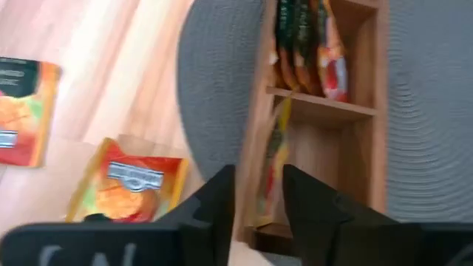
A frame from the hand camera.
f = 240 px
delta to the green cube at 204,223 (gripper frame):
Not in frame
